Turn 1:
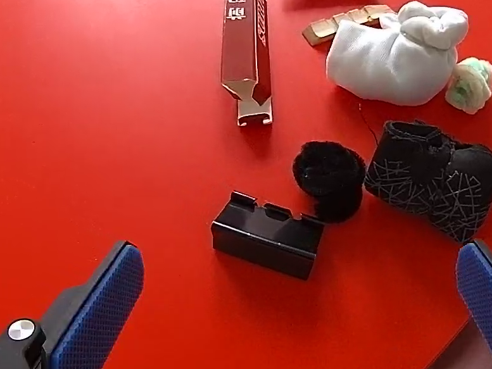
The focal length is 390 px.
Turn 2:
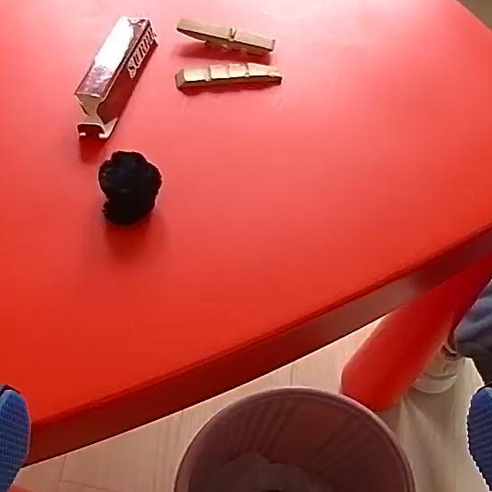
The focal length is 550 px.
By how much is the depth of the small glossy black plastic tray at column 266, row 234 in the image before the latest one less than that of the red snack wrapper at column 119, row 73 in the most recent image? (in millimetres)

133 mm

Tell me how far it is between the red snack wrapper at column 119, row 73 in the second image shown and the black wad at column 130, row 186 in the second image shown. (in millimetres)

81 mm

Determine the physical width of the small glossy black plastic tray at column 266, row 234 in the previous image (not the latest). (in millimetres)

25 mm

